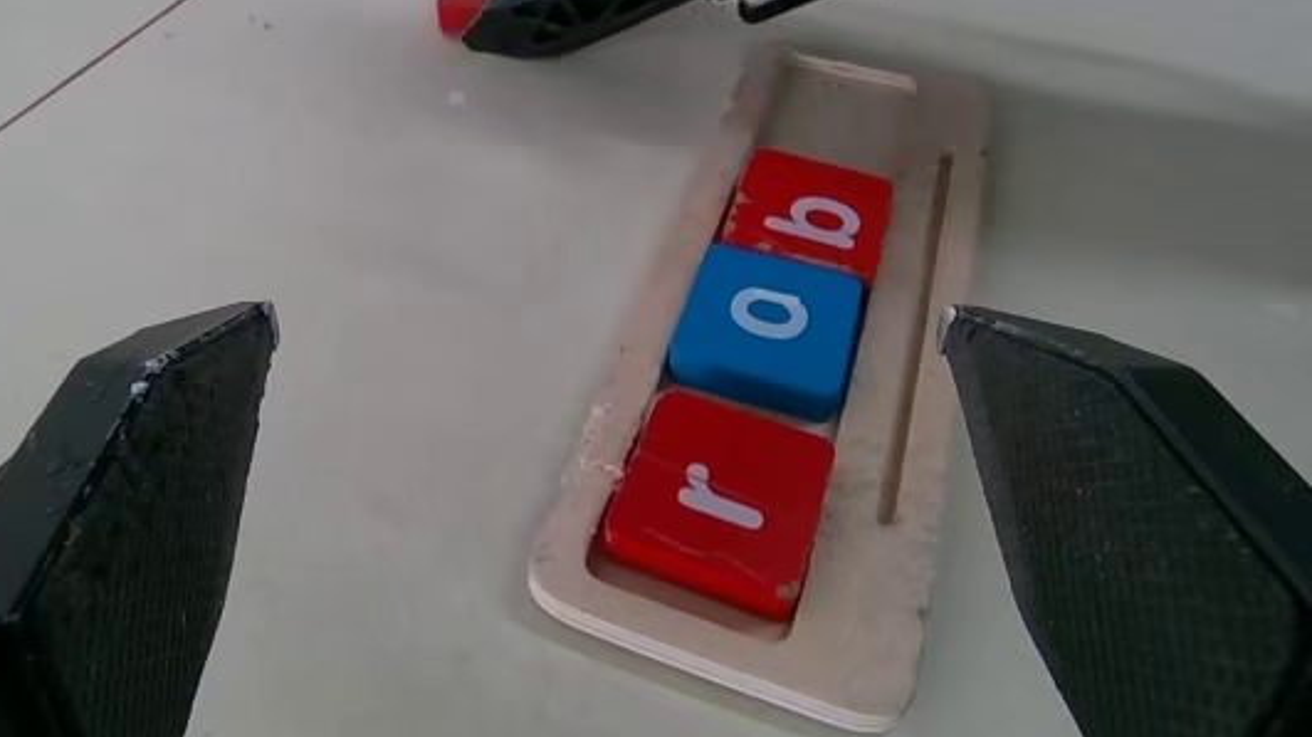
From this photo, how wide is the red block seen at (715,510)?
roughly 32 millimetres
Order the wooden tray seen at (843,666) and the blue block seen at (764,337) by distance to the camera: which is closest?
the wooden tray
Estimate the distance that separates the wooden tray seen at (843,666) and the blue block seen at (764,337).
roughly 61 millimetres
